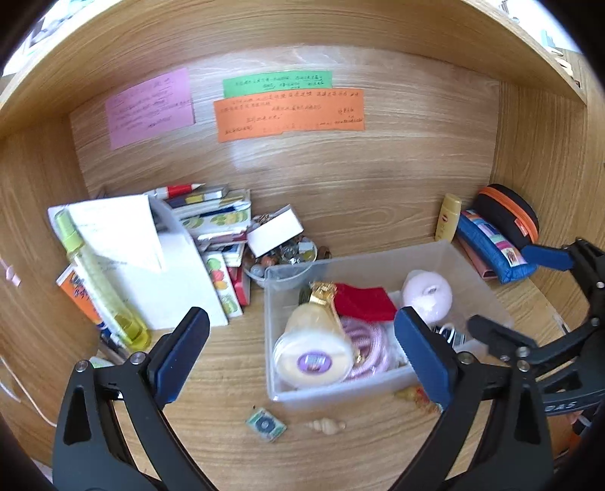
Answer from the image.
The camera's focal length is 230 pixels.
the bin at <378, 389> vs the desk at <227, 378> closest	the bin
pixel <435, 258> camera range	12.0 inches
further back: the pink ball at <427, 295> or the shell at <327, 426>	the pink ball
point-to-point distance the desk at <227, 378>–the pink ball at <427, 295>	9.6 inches
